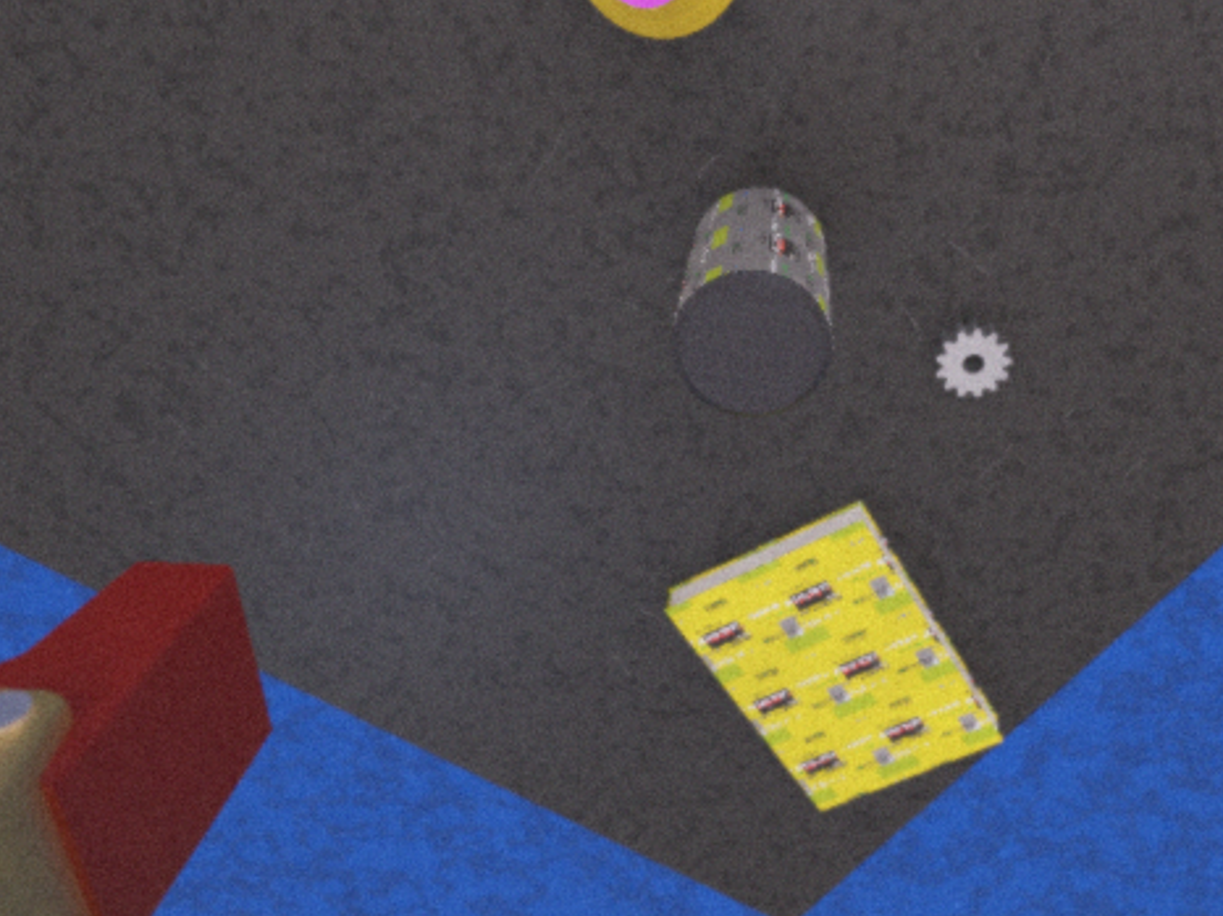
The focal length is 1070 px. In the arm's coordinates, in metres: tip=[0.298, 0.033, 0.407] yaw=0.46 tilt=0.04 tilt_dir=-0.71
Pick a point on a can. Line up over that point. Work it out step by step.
Can: at (754, 305)
Going straight down, the gripper lands at: (789, 17)
Gap right in the image ≈ -0.011 m
Gap up in the image ≈ -0.092 m
Image right, in the arm's axes = (cos(yaw), sin(yaw)) = (cos(0.46), sin(0.46)) = (0.896, 0.444)
Image up, in the arm's axes = (-sin(yaw), cos(yaw)) = (-0.444, 0.896)
Move = gap right × image right + gap up × image up = -0.011 × (0.896, 0.444) + (-0.092) × (-0.444, 0.896) = (0.031, -0.087) m
Goal = tip + move = (0.298, 0.033) + (0.031, -0.087) = (0.329, -0.054) m
Distance to move = √(0.031² + (-0.087)²) = 0.092 m
Lined up already (within 0.02 m)? 0.092 ≥ 0.02, so no
